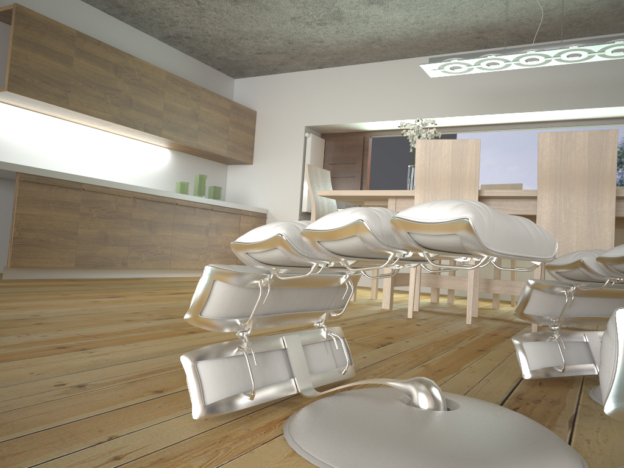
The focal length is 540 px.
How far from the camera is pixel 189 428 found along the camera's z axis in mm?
992

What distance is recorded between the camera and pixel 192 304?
102cm

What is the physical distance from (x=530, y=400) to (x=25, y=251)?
3548 millimetres

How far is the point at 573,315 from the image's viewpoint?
165cm

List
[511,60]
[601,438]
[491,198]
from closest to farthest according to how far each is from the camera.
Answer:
[601,438] < [491,198] < [511,60]

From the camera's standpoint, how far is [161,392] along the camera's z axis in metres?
1.21

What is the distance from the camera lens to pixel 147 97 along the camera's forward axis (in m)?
5.09

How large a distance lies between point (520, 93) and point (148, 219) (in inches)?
144

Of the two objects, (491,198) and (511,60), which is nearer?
(491,198)

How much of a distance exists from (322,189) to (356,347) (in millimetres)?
2466

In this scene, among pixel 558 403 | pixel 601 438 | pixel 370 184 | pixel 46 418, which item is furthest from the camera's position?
pixel 370 184

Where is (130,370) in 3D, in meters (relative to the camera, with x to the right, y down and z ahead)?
(-0.47, 0.39, 1.40)

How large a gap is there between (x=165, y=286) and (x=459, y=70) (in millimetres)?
2707

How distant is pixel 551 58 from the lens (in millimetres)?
3617

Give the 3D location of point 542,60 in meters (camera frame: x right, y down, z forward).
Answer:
(1.56, -1.07, 3.65)

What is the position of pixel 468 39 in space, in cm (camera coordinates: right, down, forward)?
(149, -170, 516)

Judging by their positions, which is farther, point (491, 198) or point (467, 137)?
point (467, 137)

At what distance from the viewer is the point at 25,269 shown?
388 cm

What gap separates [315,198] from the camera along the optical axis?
4177 millimetres

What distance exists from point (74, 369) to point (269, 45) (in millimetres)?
4803

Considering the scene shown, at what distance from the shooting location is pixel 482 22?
476cm

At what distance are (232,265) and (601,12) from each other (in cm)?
457

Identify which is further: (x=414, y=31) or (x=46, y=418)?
(x=414, y=31)
